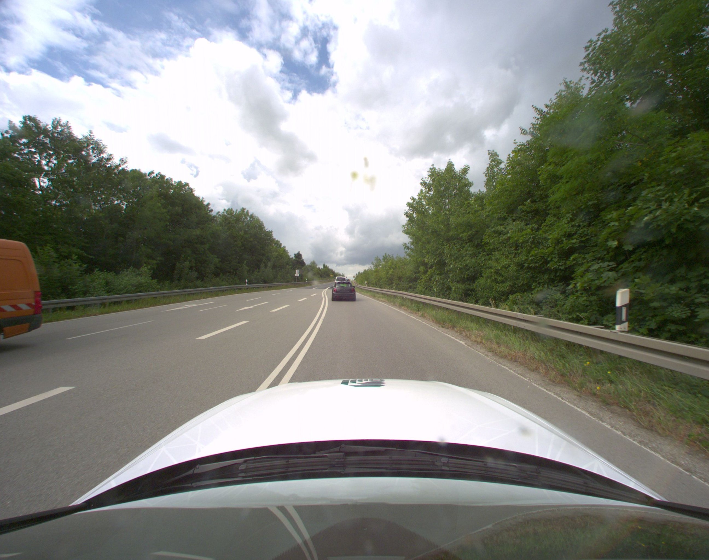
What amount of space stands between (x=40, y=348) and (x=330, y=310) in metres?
9.12

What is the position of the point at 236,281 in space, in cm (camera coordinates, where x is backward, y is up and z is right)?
(-2942, -38, -1360)

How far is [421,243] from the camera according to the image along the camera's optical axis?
17820 mm

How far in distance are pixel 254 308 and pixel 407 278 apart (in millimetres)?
13035

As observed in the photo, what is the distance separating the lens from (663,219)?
13.5ft

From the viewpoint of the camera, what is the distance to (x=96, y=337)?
25.0ft

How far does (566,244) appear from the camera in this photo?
681 cm

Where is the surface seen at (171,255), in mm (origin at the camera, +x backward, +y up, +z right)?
(-26673, 2291, -18906)

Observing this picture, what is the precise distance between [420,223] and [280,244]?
57501mm

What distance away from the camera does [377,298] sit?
20.4 metres

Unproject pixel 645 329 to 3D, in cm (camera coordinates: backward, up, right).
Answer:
(-530, -101, 571)

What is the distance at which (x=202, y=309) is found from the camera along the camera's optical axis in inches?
558

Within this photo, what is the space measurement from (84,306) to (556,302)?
13384 millimetres

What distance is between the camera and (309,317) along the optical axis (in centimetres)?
1078

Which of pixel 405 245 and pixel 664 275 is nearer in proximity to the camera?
pixel 664 275

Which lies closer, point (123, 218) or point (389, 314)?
point (389, 314)

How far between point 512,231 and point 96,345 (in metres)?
12.1

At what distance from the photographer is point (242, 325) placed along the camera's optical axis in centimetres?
915

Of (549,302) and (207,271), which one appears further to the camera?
(207,271)

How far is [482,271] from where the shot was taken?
10.0 metres

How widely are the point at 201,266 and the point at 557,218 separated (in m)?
34.0

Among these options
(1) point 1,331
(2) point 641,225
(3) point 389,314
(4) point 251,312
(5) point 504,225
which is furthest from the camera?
(4) point 251,312

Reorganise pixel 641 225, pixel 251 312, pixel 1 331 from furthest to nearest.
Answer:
1. pixel 251 312
2. pixel 1 331
3. pixel 641 225
